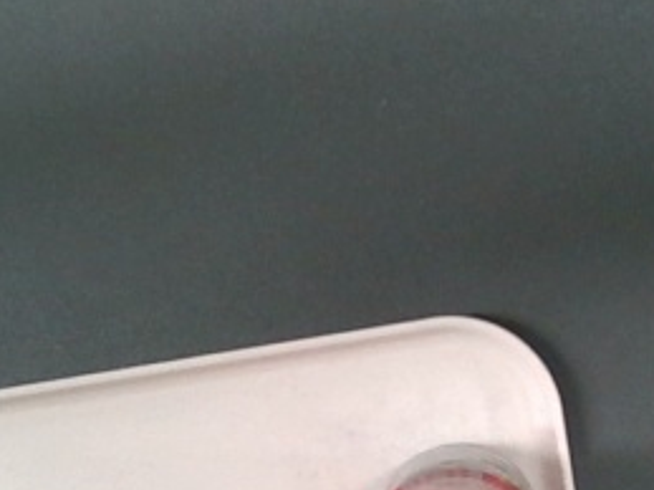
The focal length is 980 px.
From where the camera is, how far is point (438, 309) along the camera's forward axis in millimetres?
307

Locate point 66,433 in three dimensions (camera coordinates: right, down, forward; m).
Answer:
(-0.084, 0.062, 0.324)

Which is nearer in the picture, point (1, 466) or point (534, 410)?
point (534, 410)

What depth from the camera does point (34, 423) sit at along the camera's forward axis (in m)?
0.326

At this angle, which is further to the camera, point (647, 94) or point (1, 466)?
point (1, 466)

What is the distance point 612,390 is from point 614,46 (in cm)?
10.7

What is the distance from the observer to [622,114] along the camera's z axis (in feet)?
0.985

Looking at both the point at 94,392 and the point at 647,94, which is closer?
the point at 647,94

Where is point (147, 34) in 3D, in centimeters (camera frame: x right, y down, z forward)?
(-5.5, -6.5, 32.5)

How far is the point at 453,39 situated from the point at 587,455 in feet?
0.452

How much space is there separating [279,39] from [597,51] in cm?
9.9

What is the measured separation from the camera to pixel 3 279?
0.330 m

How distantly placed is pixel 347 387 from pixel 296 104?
0.091m

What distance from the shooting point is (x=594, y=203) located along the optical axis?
0.300m

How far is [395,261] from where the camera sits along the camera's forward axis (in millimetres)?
310

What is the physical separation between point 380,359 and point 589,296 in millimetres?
69

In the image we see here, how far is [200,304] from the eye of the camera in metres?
0.319

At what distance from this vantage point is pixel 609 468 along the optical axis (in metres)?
0.296

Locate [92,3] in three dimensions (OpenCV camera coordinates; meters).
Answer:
(-0.073, -0.075, 0.329)

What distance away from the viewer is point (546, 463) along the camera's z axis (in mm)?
295

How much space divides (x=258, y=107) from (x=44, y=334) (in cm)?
10.1
